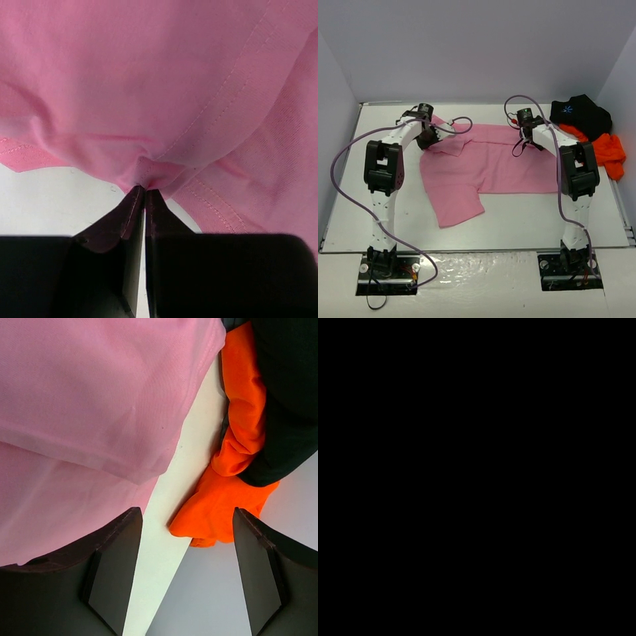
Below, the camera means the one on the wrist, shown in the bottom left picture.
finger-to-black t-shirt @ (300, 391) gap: 133 millimetres
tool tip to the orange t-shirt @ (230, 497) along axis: 102 millimetres
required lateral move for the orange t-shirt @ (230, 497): right
